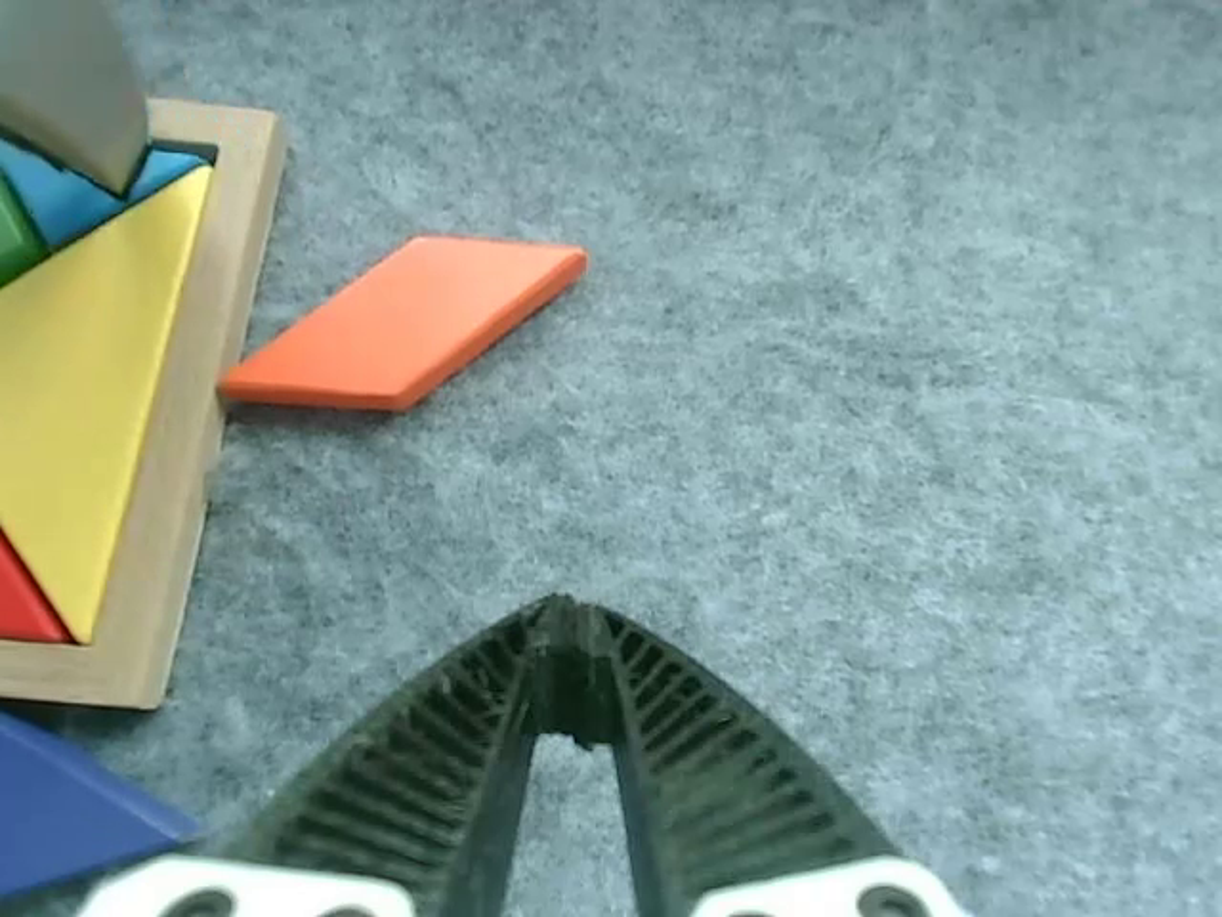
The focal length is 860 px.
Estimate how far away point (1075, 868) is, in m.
0.153
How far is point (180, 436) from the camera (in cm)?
16.0
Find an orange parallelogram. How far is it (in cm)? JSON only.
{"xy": [401, 321], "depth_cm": 16.8}
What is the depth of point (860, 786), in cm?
15.6
